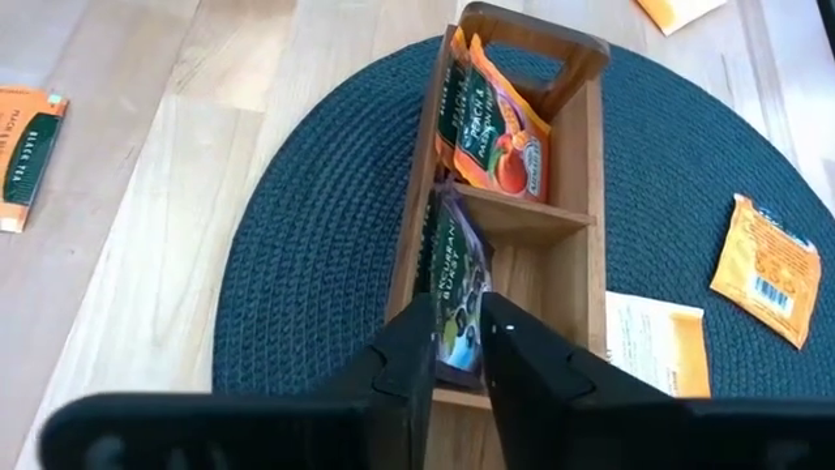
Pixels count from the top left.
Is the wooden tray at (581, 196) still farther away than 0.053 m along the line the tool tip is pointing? yes
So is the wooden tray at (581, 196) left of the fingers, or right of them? right
